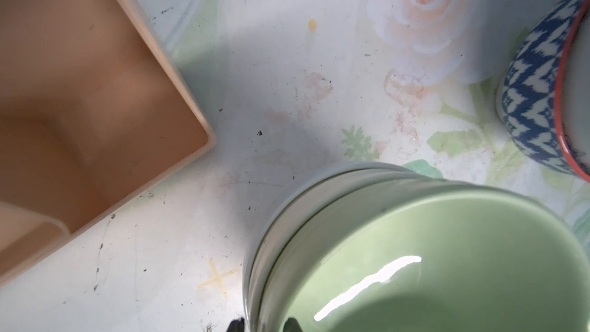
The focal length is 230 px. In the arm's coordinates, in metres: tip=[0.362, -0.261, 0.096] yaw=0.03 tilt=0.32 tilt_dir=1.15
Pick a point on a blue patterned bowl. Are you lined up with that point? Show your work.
Blue patterned bowl: pixel (526, 102)
Going straight down, the gripper lands at: (265, 318)
Error right in the picture ≈ 0.163 m
Error up in the picture ≈ 0.086 m
Picture right, in the arm's axes = (cos(yaw), sin(yaw)) = (cos(0.03), sin(0.03)) = (1.000, 0.030)
Picture up, in the arm's axes = (-sin(yaw), cos(yaw)) = (-0.030, 1.000)
Move = error right * picture right + error up * picture up = 0.163 * (1.000, 0.030) + 0.086 * (-0.030, 1.000) = (0.160, 0.091) m
Target = tip + move = (0.362, -0.261) + (0.160, 0.091) = (0.522, -0.170) m
Length of the move = sqrt(0.160^2 + 0.091^2) = 0.184 m
Lined up (within 0.02 m)? 0.184 >= 0.02, so no
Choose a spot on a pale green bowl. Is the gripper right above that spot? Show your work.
Pale green bowl: pixel (443, 280)
Going straight down, the gripper lands at: (265, 318)
Error right in the picture ≈ 0.089 m
Error up in the picture ≈ 0.002 m
Picture right, in the arm's axes = (cos(yaw), sin(yaw)) = (cos(0.03), sin(0.03)) = (1.000, 0.030)
Picture up, in the arm's axes = (-sin(yaw), cos(yaw)) = (-0.030, 1.000)
Move = error right * picture right + error up * picture up = 0.089 * (1.000, 0.030) + 0.002 * (-0.030, 1.000) = (0.089, 0.005) m
Target = tip + move = (0.362, -0.261) + (0.089, 0.005) = (0.451, -0.256) m
Length of the move = sqrt(0.089^2 + 0.005^2) = 0.089 m
Lined up (within 0.02 m)? 0.089 >= 0.02, so no
